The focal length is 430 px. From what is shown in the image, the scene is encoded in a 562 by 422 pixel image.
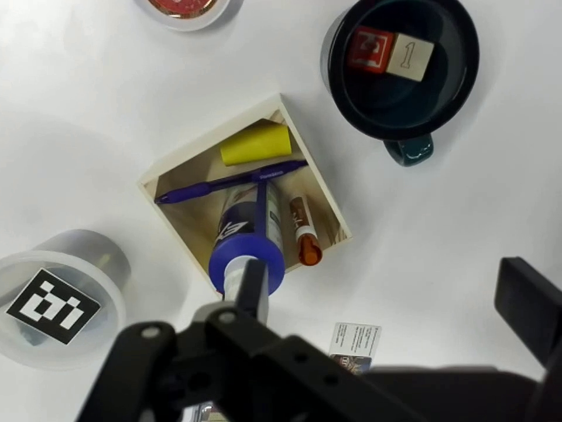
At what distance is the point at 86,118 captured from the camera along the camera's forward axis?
38.4 centimetres

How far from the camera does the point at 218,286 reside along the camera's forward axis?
287 mm

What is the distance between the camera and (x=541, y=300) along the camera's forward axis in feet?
0.415

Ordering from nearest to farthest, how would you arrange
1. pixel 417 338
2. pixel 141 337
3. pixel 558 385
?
pixel 558 385
pixel 141 337
pixel 417 338

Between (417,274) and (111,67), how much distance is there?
35.2 centimetres

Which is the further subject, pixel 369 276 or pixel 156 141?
pixel 369 276

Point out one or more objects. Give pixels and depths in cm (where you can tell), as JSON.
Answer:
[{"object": "purple pen", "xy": [201, 189], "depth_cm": 35.8}, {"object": "box", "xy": [211, 138], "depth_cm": 35.1}, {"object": "bottle", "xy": [246, 254]}, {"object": "brown marker", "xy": [304, 228], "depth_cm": 33.5}]

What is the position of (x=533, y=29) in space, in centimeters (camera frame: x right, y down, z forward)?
(21.9, -15.8, 36.4)

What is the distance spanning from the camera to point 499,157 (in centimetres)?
40.5

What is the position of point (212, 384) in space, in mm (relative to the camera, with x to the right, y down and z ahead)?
(-18, 46, 115)

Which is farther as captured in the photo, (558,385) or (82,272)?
(82,272)

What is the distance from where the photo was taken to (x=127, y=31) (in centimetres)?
35.9

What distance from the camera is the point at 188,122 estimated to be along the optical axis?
1.269ft

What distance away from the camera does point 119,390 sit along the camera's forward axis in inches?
3.50

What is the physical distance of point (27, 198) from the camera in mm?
409

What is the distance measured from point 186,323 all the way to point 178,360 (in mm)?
372

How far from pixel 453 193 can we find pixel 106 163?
33.1 cm

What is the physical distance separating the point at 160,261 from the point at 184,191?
0.114m
